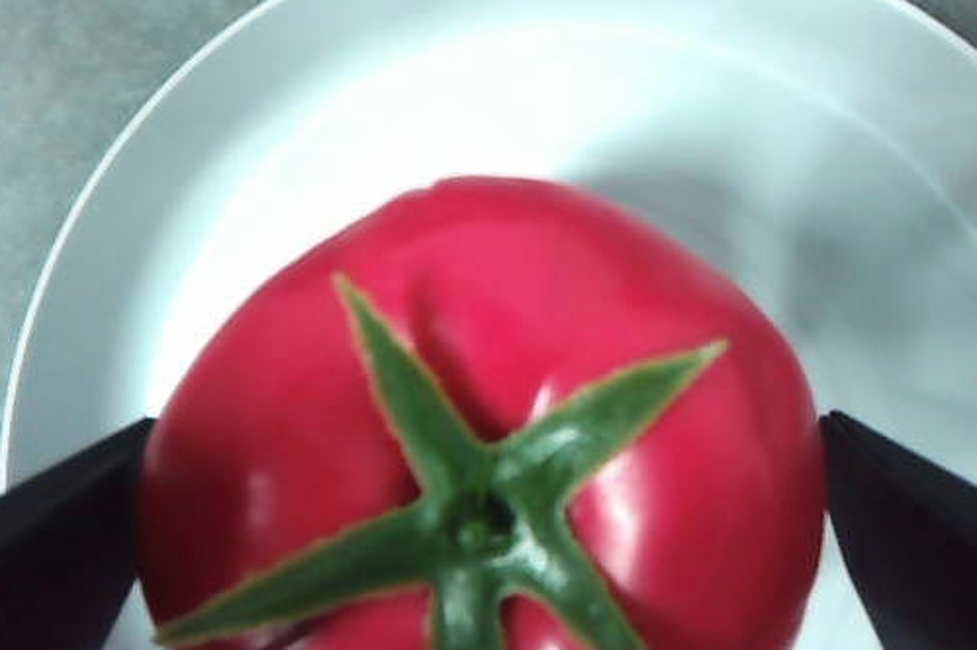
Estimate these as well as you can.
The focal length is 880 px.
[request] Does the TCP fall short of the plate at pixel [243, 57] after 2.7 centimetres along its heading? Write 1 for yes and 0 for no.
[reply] 1
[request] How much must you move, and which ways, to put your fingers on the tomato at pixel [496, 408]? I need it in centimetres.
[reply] left 0.1, up 2.6, back 3.2
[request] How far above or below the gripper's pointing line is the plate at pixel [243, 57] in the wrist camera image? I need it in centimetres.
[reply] up 4.4
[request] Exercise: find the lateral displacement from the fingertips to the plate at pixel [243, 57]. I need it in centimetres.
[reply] left 4.4
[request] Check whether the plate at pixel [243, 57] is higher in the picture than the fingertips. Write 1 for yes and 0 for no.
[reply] 1
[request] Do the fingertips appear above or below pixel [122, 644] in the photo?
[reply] above
